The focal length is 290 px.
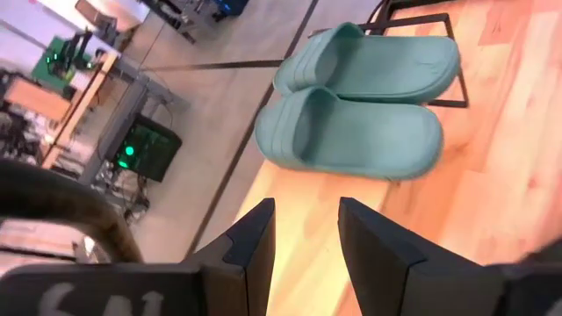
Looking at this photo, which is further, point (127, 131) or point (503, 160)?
point (127, 131)

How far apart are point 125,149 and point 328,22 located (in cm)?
200.7

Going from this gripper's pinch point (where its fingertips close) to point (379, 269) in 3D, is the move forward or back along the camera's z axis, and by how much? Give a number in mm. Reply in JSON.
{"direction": "back", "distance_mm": 38}

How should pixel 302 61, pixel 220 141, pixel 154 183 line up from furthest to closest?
1. pixel 154 183
2. pixel 220 141
3. pixel 302 61

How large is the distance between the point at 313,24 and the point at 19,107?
8.449 feet

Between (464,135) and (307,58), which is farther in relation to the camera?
(464,135)

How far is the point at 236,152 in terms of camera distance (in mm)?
2175

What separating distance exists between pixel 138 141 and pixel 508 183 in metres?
2.692

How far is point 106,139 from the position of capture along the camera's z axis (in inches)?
96.92

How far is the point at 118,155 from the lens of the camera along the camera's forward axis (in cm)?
246.4

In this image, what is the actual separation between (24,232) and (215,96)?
227.5 centimetres

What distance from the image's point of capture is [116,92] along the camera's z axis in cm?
282.1

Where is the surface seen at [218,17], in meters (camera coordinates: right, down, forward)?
(-0.791, -1.744, 3.452)

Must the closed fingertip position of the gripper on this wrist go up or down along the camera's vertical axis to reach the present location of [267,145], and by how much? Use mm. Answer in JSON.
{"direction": "up", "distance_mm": 39}

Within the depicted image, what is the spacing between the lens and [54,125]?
250.8cm

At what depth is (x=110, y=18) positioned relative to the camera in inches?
203.86

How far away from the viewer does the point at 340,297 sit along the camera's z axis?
11.26 inches

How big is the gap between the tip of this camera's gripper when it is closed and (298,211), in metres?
0.256

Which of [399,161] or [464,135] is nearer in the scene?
[399,161]

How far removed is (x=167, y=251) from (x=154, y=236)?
0.276 metres

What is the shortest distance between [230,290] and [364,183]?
296 millimetres

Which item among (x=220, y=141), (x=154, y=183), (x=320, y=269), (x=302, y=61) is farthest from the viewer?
(x=154, y=183)

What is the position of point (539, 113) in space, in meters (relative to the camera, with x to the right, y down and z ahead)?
(0.340, -0.062, 0.372)

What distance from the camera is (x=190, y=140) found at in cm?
268.0

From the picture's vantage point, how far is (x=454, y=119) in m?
0.437

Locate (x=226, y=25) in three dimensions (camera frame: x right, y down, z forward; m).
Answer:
(-0.647, -1.560, 3.272)

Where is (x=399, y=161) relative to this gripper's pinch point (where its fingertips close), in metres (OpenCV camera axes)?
(0.104, -0.018, 0.166)
